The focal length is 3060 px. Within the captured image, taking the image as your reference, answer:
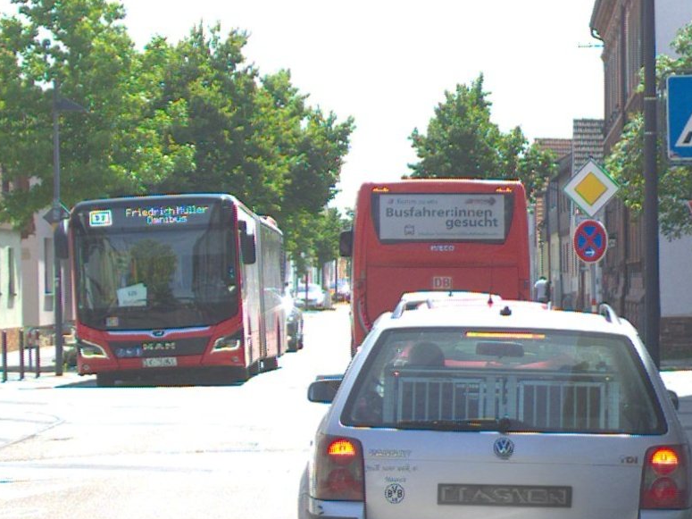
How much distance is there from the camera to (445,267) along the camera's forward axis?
43095 millimetres

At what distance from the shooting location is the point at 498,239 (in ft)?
141

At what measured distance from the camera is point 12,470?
2651 centimetres

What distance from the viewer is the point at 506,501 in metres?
12.2

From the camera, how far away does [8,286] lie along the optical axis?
233 feet

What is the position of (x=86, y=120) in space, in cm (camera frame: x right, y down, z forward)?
(-553, -294, 6567)

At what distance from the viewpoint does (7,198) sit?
71.1 m

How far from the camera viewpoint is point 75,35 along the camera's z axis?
65004 mm

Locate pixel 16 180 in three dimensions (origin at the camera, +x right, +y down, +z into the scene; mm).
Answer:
(-7633, -1804, 71561)

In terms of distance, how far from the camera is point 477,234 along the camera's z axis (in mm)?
43094

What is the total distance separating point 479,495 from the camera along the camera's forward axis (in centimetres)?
1223

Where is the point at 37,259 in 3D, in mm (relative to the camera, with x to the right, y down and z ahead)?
(-7507, -2, 74989)
